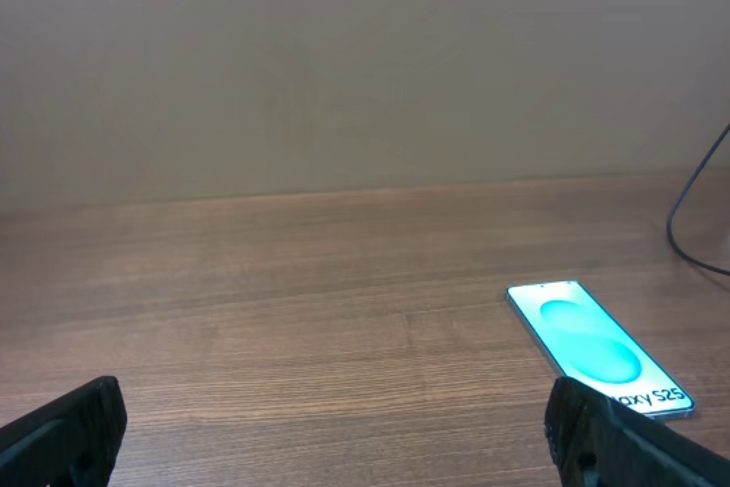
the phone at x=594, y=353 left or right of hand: right
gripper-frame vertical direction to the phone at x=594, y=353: down
